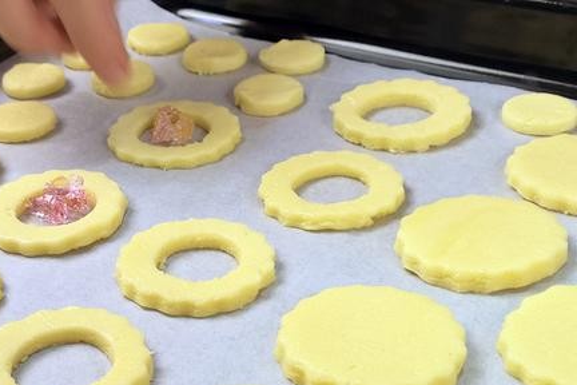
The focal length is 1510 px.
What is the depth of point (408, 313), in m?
0.499
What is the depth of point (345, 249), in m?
0.548
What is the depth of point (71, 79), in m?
0.696
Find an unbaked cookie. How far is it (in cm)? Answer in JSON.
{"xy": [481, 243], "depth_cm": 53.1}
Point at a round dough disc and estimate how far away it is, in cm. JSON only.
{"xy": [371, 346], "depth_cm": 48.7}
